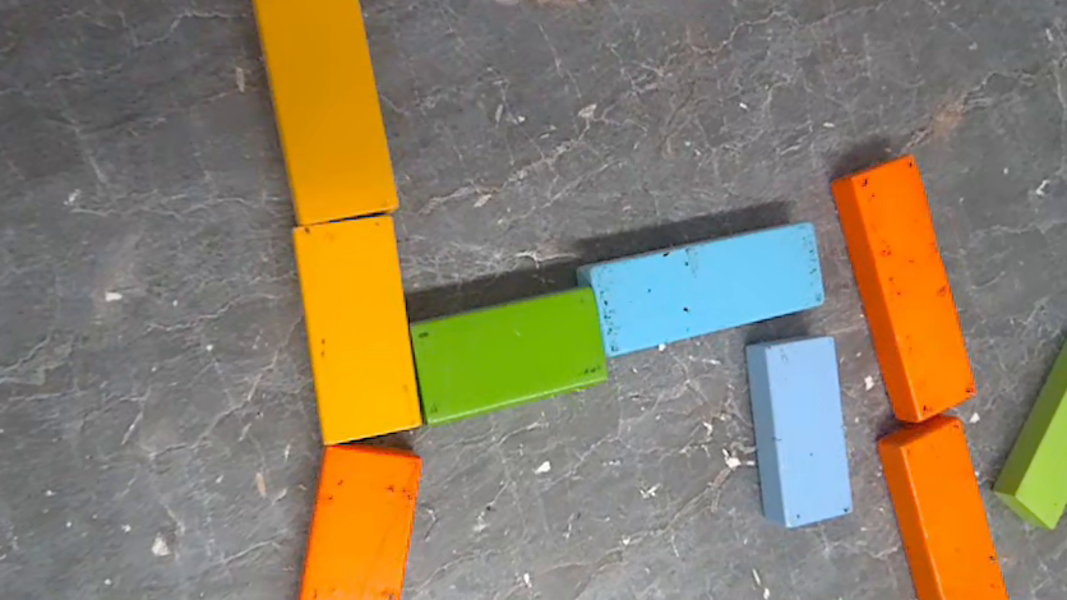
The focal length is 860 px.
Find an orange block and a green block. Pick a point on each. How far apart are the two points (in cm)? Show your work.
Orange block: at (368, 476), depth ≈ 25.1 cm
Green block: at (512, 354), depth ≈ 26.5 cm
Gap across the image ≈ 5.3 cm
Depth gap = 26.5 - 25.1 = 1.4 cm
Total distance = √(gap across the image² + depth gap²) = √(5.3² + 1.4²) = 5.5 cm
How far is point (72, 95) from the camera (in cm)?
24.0
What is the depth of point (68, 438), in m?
0.239
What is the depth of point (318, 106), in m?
0.247
